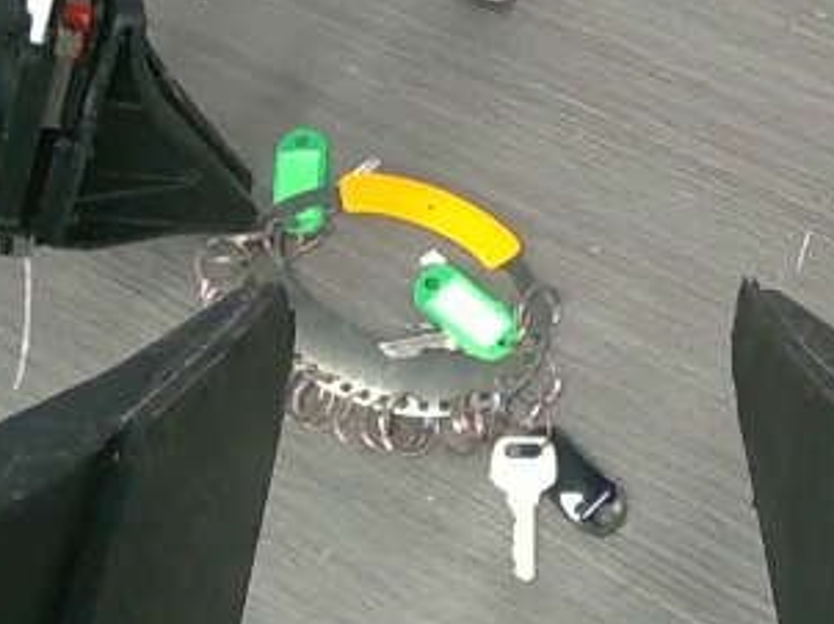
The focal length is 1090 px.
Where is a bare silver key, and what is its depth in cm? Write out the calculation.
Position in the image: (523, 459)
Edge pixels: (523, 437), (523, 581)
Span in pixels = 581 - 437 = 144 px
True span ≈ 5.3 cm
Depth = focal length * true span / span in pixels = 1090 * 5.3 / 144 = 40.1 cm
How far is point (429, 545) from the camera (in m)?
0.41
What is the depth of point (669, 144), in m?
0.47
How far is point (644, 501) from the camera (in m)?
0.41
